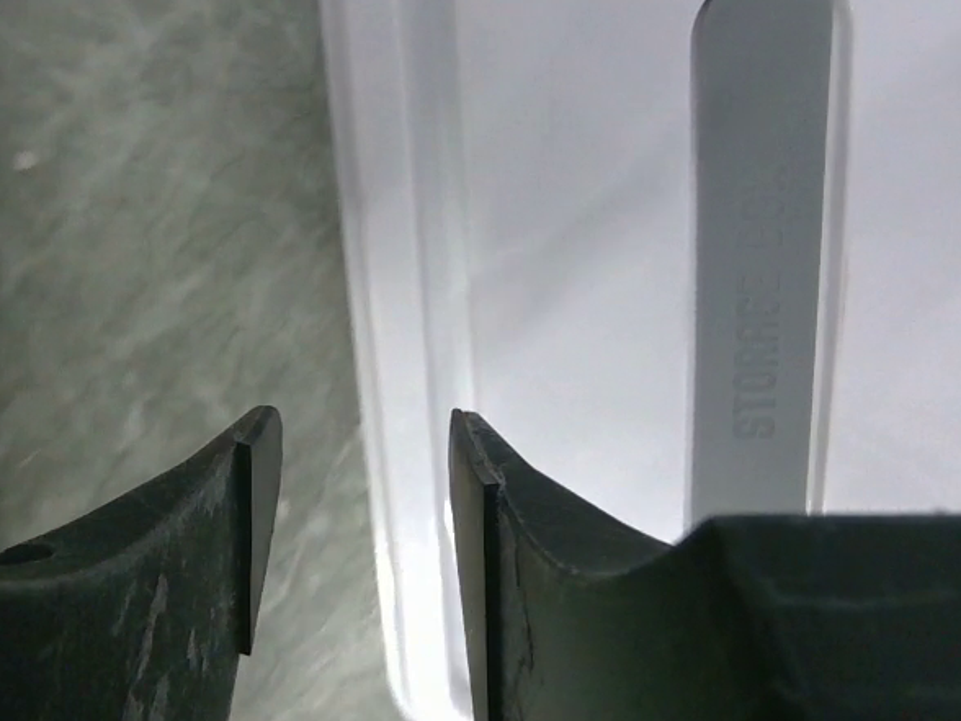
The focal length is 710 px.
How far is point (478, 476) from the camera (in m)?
0.103
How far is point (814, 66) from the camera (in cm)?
17.0
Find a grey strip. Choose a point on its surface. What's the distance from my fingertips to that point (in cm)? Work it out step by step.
Where the fingertips would meet: pixel (364, 429), depth ≈ 14.9 cm
Grey strip: pixel (762, 36), depth ≈ 17.0 cm
Forward = object depth − fingertip depth = 17.0 − 14.9 = 2.1 cm
Right of the fingertips ≈ 9.5 cm
Down from the fingertips ≈ -9.2 cm
Straight-line distance = √(forward² + right² + down²) = √(2.1² + 9.5² + (-9.2)²) = 13.4 cm
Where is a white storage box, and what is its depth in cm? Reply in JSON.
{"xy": [646, 167], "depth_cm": 18.0}
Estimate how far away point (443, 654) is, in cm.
22.4
